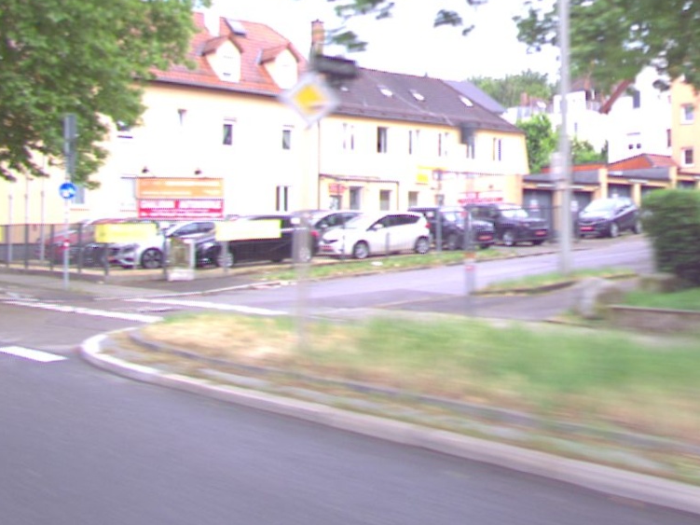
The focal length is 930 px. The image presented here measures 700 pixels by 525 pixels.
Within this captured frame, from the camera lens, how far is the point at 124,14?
2591 centimetres

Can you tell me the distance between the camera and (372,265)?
3027cm

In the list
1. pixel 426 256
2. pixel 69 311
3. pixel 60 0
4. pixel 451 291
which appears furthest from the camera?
pixel 426 256

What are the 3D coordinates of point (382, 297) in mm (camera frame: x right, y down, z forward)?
(787, 734, 21152)

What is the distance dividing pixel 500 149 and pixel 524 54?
113 feet

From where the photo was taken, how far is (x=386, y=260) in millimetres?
32698

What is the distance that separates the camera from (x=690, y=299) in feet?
44.0

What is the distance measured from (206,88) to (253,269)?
18570 millimetres

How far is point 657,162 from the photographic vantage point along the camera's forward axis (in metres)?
55.5

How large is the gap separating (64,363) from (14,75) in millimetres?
15410

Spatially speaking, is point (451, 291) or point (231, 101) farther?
point (231, 101)

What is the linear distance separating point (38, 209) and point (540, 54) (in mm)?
24530

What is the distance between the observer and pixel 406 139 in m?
54.0

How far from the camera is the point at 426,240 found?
3308cm

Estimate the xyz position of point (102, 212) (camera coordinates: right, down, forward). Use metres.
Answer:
(-10.51, -2.22, 43.92)

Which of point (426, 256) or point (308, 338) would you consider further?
point (426, 256)

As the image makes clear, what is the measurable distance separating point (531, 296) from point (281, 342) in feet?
28.9

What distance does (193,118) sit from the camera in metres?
46.2

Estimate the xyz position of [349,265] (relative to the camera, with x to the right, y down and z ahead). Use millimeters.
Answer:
(62, 74, 29686)

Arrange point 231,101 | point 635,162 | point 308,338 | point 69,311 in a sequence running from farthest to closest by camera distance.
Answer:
point 635,162
point 231,101
point 69,311
point 308,338

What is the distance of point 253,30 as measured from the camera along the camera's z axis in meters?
52.7

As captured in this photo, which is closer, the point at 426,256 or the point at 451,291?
the point at 451,291

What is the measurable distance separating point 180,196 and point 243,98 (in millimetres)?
20270
